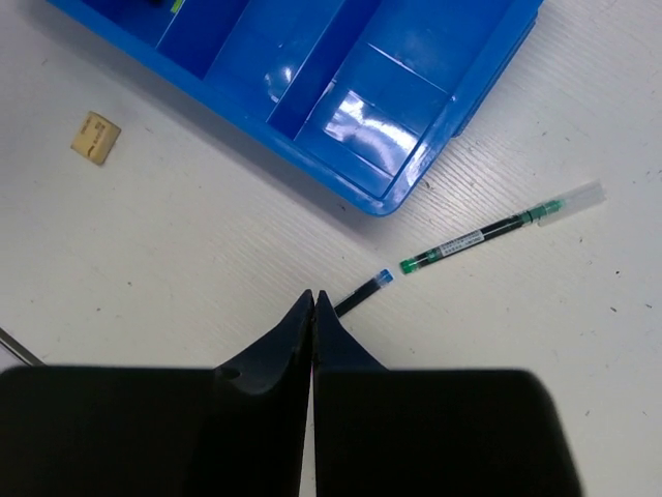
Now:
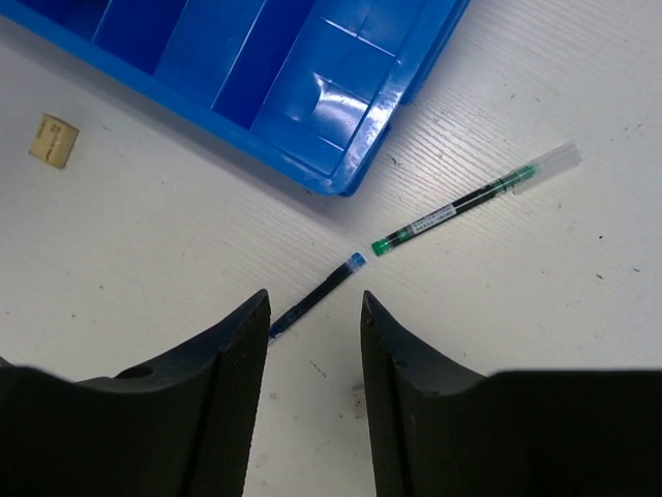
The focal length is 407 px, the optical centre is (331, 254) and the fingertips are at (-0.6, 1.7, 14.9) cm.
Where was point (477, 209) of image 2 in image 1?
[504, 237]
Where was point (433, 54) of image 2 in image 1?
[483, 93]
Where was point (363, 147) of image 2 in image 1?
[413, 176]
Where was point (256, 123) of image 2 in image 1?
[299, 138]
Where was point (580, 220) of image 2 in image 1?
[600, 254]
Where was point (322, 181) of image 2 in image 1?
[372, 203]
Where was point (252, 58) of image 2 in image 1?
[306, 79]
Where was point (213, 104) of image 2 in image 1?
[269, 118]
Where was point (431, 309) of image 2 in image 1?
[452, 328]
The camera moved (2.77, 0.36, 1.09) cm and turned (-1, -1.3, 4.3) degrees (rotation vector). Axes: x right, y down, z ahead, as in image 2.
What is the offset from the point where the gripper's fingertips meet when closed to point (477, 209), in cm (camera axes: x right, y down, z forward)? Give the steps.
Same point in image 1: (504, 237)
Lens distortion: small
Without the rotation = (504, 237) rotated by (1, 1.3, -4.3) degrees = (513, 216)
Shift in x = 513 - 477 = 36 px
Pixels from centre = 513 - 331 = 182 px
Depth = (focal length × move right - pixels from centre × move ahead) / shift = (407 × 2.77 - 182 × 1.09) / 36 = (1127.39 - 198.38) / 36 = 929.01 / 36 = 25.8 cm
Right of the camera = (x - centre x) × depth / focal length = (477 - 331) × 25.8 / 407 = 9.3 cm
Down from the camera = (y - centre y) × depth / focal length = (209 - 254) × 25.8 / 407 = -2.9 cm
From the fingertips = (right, down, depth) - fingertips = (9.3, -2.9, 25.8) - (-0.6, 1.7, 14.9) = (9.9, -4.6, 10.9) cm
Would closing now pinch that exact spot? no
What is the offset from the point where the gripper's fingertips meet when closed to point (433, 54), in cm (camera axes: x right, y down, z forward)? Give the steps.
Same point in image 1: (483, 93)
Lens distortion: small
Without the rotation = (483, 93) rotated by (1, 1.3, -4.3) degrees = (482, 72)
Shift in x = 482 - 433 = 49 px
Pixels from centre = 482 - 331 = 151 px
Depth = (focal length × move right - pixels from centre × move ahead) / shift = (407 × 2.77 - 151 × 1.09) / 49 = (1127.39 - 164.59) / 49 = 962.8 / 49 = 19.6 cm
Right of the camera = (x - centre x) × depth / focal length = (433 - 331) × 19.6 / 407 = 4.9 cm
Down from the camera = (y - centre y) × depth / focal length = (54 - 254) × 19.6 / 407 = -9.6 cm
From the fingertips = (right, down, depth) - fingertips = (4.9, -9.6, 19.6) - (-0.6, 1.7, 14.9) = (5.5, -11.3, 4.7) cm
Would closing now pinch that exact spot? no
